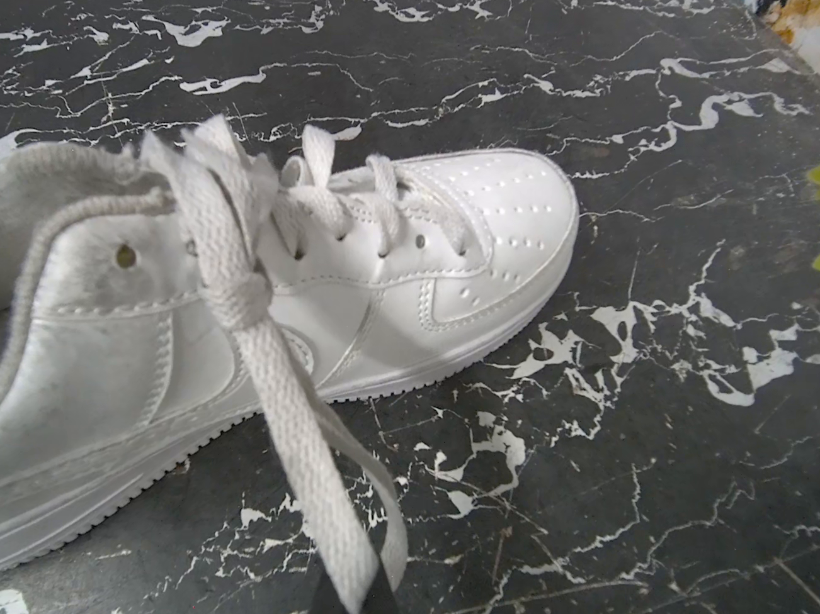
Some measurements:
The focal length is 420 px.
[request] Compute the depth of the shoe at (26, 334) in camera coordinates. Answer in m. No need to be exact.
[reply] Its depth is about 0.08 m.
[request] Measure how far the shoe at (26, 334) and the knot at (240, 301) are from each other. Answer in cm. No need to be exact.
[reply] ~4 cm
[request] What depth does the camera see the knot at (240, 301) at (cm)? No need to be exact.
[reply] It's about 9 cm away.
